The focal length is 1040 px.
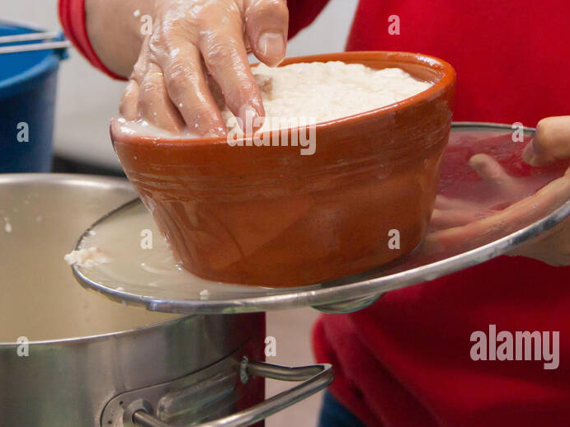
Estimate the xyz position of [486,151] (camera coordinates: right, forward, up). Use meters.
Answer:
(0.15, 0.80, 0.05)

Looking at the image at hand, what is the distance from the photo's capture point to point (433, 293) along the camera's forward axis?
944mm

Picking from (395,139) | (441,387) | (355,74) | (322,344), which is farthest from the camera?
(322,344)

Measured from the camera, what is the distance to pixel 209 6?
738 mm

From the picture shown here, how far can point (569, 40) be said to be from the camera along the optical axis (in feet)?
2.88

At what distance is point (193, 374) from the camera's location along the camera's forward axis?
670mm

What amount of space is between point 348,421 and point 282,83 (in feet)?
1.53

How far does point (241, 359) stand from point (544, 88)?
0.37 meters

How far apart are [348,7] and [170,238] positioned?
2.25m

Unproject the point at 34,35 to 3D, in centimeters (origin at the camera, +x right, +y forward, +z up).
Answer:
(-28, 116, 20)

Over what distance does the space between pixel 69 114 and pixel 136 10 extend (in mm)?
2215

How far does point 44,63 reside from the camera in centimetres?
104

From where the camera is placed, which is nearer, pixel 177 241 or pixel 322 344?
pixel 177 241

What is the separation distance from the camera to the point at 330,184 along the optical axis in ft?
2.00

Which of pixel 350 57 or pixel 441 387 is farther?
pixel 441 387

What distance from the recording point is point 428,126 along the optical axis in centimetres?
63

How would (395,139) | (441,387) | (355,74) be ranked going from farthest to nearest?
(441,387), (355,74), (395,139)

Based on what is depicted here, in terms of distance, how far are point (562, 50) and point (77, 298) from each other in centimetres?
49

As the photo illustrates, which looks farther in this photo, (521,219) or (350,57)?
(350,57)

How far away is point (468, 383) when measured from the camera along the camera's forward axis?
0.94 meters

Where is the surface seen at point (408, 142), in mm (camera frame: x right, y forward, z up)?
(74, 623, 43)

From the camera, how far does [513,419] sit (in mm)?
942
